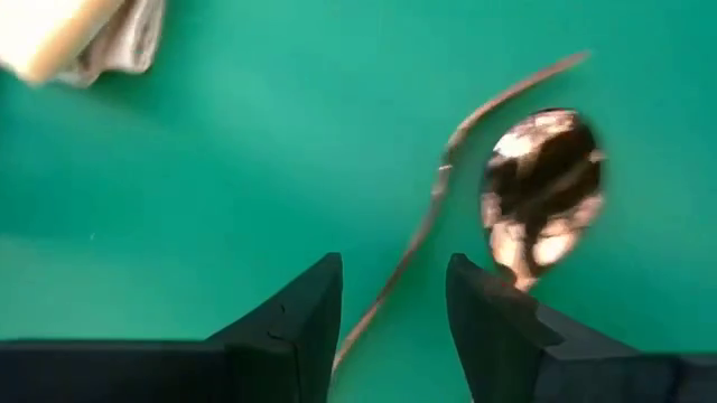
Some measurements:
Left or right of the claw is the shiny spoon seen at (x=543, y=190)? right
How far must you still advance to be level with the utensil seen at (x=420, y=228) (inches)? approx. 1.3 inches
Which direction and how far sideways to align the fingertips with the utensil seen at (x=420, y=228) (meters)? right by 0.013 meters
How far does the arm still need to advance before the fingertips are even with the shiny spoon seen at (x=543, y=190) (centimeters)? approx. 1.4 centimeters
